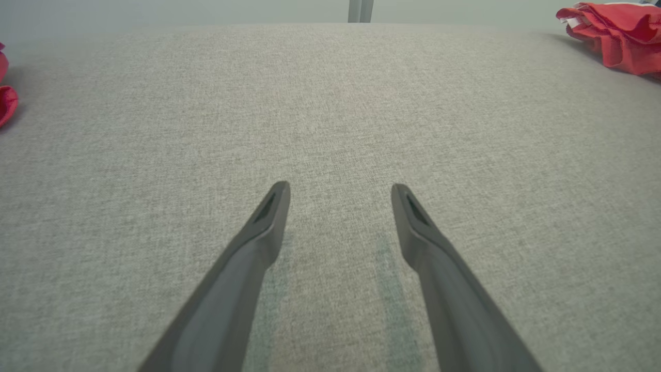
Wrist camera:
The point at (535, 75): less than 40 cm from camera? Yep.
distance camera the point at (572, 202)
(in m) Somewhere near 0.143 m.
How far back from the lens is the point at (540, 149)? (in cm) About 16.7 cm.
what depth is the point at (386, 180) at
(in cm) 14.1 cm, roughly.
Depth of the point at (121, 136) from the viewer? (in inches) 5.9 in, roughly.
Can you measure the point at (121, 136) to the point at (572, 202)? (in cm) That's roughly 27.1 cm.
